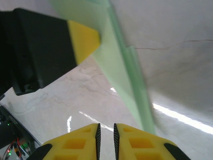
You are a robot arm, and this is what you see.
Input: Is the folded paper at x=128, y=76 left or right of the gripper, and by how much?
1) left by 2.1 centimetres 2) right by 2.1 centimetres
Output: 2) right by 2.1 centimetres
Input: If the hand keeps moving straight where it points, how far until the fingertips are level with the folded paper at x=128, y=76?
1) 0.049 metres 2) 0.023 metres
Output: 1) 0.049 metres
